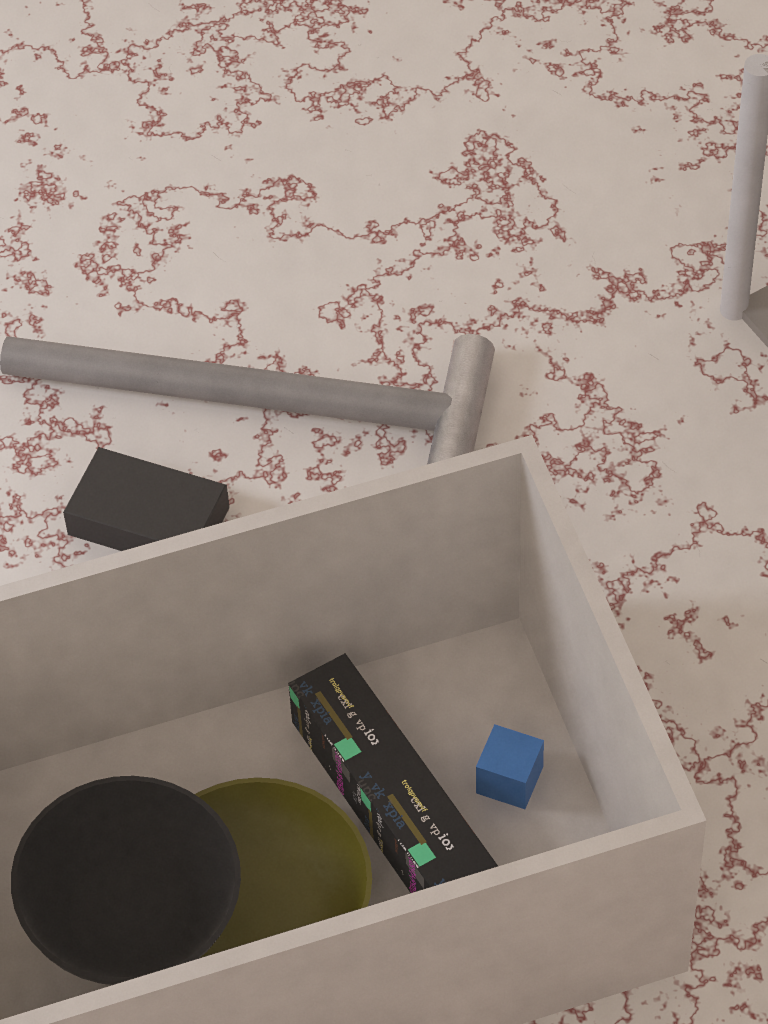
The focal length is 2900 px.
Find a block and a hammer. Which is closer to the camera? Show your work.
Block: pixel (509, 766), depth ≈ 165.3 cm
Hammer: pixel (277, 387), depth ≈ 182.9 cm
Comparison: 165.3 < 182.9
Closer: block
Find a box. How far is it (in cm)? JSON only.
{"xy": [384, 778], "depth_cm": 163.4}
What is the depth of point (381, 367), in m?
1.866
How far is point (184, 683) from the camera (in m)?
1.687
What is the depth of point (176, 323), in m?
1.893
